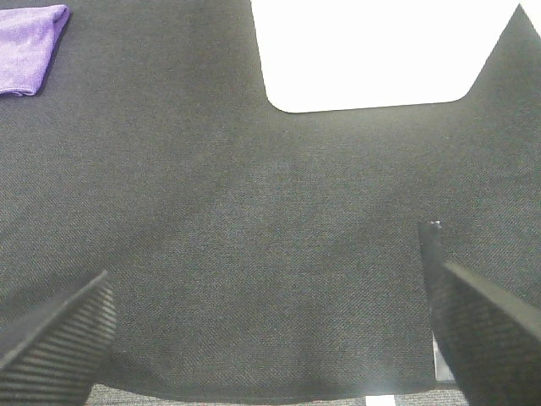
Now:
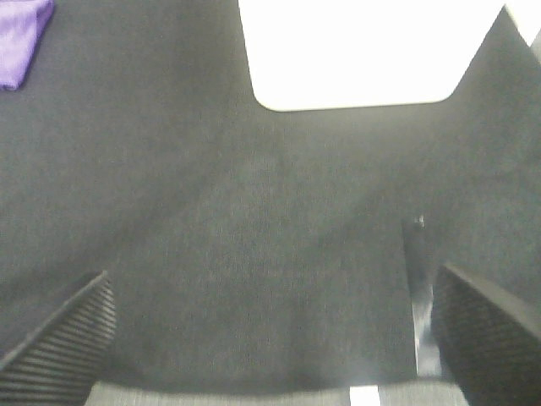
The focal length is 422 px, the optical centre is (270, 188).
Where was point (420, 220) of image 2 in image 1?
[437, 222]
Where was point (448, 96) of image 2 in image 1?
[463, 95]
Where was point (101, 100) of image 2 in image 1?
[116, 105]
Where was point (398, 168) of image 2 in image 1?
[413, 170]
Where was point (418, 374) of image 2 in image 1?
[437, 379]
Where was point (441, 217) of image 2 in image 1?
[458, 220]
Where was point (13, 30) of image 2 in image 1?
[30, 37]
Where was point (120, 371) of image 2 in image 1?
[138, 375]
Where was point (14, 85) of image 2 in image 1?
[33, 92]
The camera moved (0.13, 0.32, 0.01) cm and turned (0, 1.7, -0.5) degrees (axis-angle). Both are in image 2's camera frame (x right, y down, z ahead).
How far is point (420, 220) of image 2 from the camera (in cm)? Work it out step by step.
Same point in image 1: (437, 222)
Lens distortion: small
Without the rotation = (437, 222) rotated by (0, -1.7, 0.5) degrees = (422, 223)
Shift in y = 223 - 220 = 3 px, too small to triangulate
Estimated depth: about 38.3 cm
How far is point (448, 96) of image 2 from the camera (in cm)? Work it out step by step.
Same point in image 1: (463, 95)
Lens distortion: small
Without the rotation = (463, 95) rotated by (0, -1.7, 0.5) degrees = (449, 98)
Shift in y = 98 - 96 = 2 px, too small to triangulate
Estimated depth: about 45.7 cm
